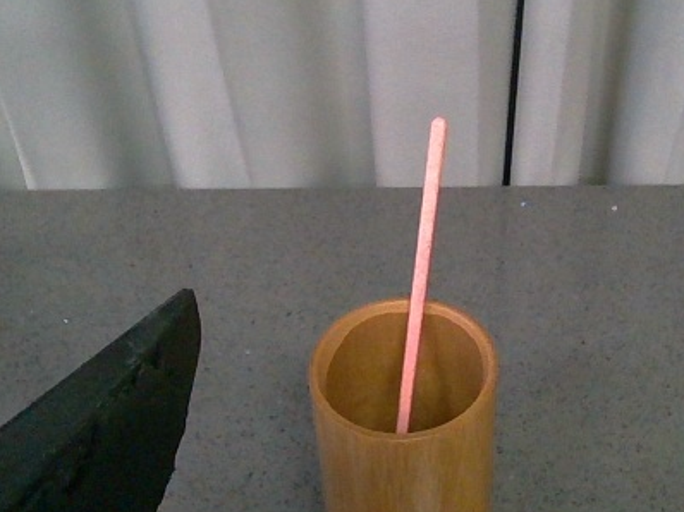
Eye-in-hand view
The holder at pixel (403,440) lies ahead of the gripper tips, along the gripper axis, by 9.8 centimetres.
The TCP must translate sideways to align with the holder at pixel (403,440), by 1.2 centimetres to the left.
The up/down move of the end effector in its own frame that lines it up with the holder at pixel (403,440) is 15.8 centimetres down.
